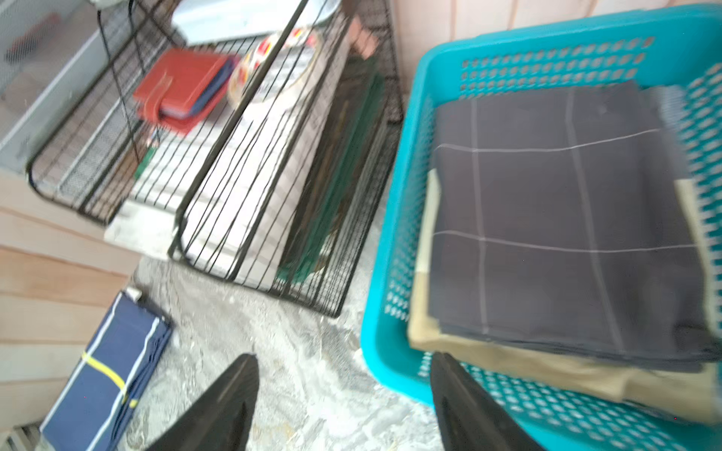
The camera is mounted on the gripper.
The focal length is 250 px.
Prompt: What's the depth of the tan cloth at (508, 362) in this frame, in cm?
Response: about 21.1 cm

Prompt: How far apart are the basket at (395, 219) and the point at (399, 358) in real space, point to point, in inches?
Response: about 4.4 in

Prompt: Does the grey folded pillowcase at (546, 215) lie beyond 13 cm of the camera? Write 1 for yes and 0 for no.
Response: 1

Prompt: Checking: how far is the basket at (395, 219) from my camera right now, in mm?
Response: about 235 mm

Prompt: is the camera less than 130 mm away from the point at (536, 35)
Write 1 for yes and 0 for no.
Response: 0

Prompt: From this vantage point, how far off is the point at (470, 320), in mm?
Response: about 213 mm

